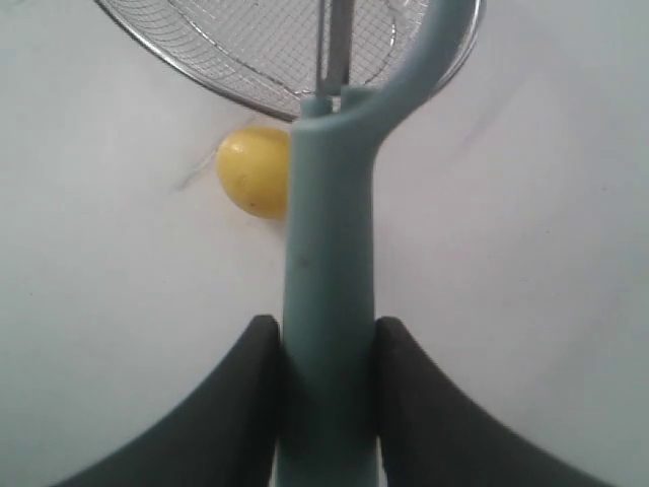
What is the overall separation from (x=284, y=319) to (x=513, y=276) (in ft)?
0.94

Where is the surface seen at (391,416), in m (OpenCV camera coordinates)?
(0.012, 0.035, 0.091)

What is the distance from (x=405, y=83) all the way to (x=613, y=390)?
33.5cm

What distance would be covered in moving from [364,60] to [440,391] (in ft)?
1.07

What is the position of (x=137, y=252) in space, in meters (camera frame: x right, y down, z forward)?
(-0.129, 0.021, 0.347)

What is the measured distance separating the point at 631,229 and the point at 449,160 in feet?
0.45

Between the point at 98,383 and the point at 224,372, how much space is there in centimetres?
28.5

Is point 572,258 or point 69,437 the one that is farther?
point 572,258

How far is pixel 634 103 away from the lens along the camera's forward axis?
1.249 ft

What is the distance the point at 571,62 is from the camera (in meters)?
0.39

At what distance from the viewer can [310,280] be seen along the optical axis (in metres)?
0.10

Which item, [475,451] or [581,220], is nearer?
[475,451]

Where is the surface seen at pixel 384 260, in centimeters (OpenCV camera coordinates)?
(4.4, 2.7, 35.4)

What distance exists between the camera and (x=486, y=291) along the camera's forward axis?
35.3 centimetres

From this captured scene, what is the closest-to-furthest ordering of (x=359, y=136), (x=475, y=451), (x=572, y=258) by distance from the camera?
(x=475, y=451), (x=359, y=136), (x=572, y=258)

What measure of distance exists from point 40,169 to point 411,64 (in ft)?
1.10

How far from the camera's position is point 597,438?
337 mm

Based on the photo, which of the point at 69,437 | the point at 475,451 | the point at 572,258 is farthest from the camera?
the point at 572,258

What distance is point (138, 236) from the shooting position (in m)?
0.35

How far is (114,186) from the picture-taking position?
0.35 meters

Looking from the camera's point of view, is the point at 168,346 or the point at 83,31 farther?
the point at 83,31

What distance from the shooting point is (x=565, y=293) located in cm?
35.4

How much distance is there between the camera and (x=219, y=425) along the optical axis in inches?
2.90
